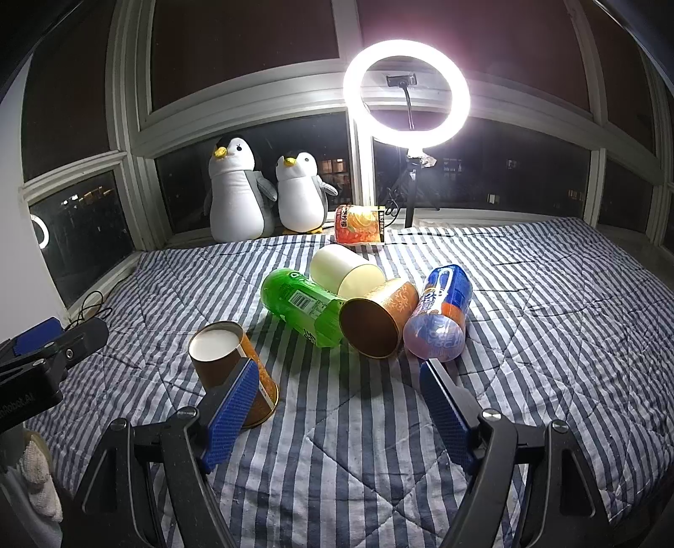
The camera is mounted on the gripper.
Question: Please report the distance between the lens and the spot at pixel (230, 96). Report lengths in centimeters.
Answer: 49.3

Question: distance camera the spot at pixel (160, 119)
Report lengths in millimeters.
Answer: 512

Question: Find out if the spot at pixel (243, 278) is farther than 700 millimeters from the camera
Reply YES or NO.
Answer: NO

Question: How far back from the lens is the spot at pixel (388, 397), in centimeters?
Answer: 23.7

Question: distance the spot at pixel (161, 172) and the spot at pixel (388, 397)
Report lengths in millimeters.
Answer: 930

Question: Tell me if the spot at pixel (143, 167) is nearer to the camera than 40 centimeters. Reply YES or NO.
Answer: NO

